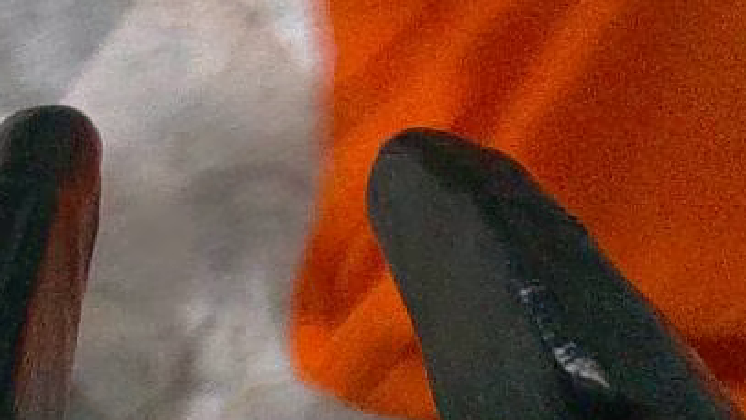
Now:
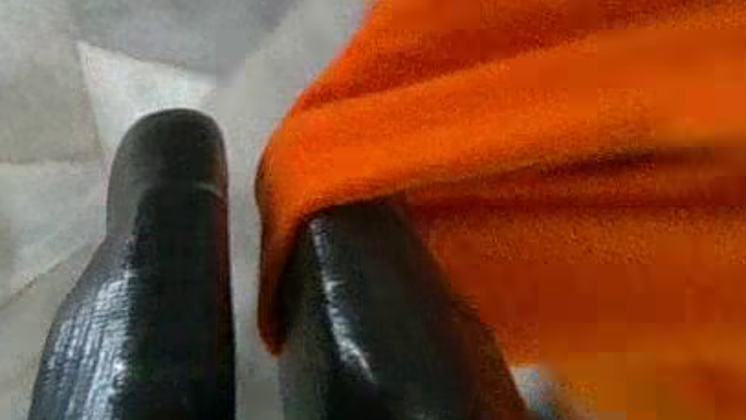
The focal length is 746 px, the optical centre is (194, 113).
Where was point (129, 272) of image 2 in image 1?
on the gripper
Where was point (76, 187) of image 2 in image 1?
out of view
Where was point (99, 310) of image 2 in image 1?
on the gripper
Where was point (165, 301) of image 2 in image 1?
on the gripper
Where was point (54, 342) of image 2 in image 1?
on the gripper
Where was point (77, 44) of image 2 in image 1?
out of view
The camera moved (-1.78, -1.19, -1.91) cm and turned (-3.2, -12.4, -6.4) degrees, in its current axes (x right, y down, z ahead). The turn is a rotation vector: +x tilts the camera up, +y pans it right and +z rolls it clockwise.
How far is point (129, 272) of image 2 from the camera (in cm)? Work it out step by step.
Match in image 1: it moves with the camera, so can't triangulate
Depth by eye ≈ 6.3 cm
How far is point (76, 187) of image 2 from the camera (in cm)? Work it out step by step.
Match in image 1: out of view, so can't triangulate
Depth by eye ≈ 78.9 cm
